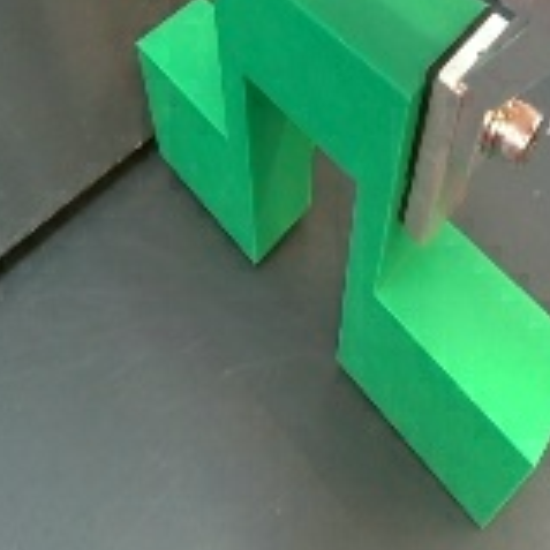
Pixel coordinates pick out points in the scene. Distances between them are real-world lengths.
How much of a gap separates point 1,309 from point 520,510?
18.9cm

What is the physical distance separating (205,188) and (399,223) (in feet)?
0.31

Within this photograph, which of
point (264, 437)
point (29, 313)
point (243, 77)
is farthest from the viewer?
point (29, 313)

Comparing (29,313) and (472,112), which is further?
(29,313)

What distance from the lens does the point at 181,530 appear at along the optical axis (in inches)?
6.75

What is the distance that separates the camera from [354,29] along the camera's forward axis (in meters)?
0.12

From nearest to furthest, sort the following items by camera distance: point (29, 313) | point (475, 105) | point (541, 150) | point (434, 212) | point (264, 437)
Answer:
point (475, 105)
point (434, 212)
point (264, 437)
point (29, 313)
point (541, 150)

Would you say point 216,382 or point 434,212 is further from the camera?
point 216,382

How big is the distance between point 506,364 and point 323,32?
85 mm

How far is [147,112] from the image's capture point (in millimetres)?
230

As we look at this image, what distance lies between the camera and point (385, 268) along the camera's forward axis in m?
0.15

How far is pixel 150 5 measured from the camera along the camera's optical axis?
0.23 meters

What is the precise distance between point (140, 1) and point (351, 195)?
108mm

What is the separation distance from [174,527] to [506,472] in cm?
9.9

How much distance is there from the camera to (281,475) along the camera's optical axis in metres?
0.18

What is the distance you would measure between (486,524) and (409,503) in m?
0.02

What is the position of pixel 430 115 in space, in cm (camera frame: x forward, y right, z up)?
(11.5, 3.4, 2.6)

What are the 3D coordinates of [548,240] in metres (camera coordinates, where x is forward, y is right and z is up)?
(0.211, 0.109, 0.010)

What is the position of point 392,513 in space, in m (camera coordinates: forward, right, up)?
(0.170, 0.037, -0.055)

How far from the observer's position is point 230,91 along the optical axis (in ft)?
0.56

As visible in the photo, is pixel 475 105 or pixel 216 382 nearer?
pixel 475 105

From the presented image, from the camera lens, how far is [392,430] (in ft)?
0.59

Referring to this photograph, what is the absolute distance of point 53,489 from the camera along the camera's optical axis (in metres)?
0.18
